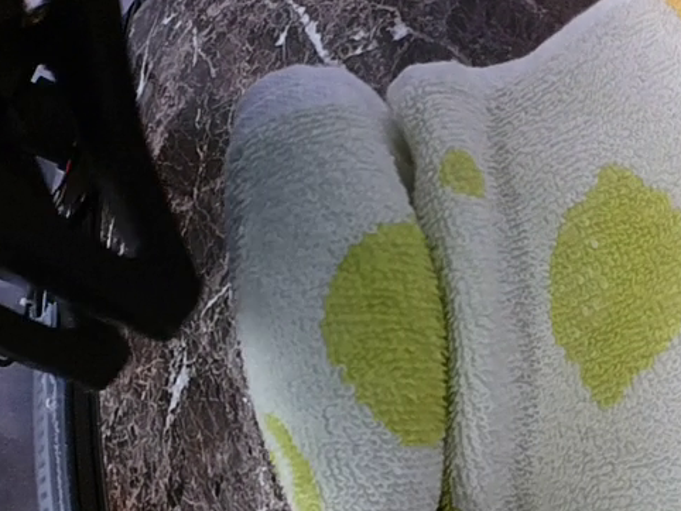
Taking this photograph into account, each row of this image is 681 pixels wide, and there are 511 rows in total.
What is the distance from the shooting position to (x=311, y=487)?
69 millimetres

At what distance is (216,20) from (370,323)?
0.256 m

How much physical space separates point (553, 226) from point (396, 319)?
0.120ft

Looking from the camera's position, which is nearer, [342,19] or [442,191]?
[442,191]

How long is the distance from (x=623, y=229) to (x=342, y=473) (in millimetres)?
64

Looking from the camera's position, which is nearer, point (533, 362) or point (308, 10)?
point (533, 362)

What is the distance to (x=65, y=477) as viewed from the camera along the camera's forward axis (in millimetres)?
237

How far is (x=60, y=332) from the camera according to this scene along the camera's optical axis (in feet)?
0.333

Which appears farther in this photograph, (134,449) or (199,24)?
(199,24)

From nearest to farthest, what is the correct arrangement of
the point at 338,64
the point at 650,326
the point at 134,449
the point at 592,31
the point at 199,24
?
the point at 650,326, the point at 592,31, the point at 338,64, the point at 134,449, the point at 199,24

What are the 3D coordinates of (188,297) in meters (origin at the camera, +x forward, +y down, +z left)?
(0.091, 0.008, 0.030)

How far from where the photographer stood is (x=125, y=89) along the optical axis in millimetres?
87

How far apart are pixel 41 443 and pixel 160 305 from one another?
0.279 meters

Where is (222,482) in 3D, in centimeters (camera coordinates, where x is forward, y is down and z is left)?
(14.4, 7.4, 4.0)

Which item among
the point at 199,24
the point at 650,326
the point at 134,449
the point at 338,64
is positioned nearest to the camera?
the point at 650,326

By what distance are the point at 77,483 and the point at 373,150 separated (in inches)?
10.21

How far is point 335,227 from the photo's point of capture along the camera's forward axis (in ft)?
0.263

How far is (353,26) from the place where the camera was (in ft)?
0.547

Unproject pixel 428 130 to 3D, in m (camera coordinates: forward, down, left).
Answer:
(0.087, -0.023, -0.016)

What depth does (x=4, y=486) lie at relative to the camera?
13.36 inches

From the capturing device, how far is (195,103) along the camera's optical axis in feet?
0.784

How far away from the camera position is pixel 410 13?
0.487 ft

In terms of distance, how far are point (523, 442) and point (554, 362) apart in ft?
0.050
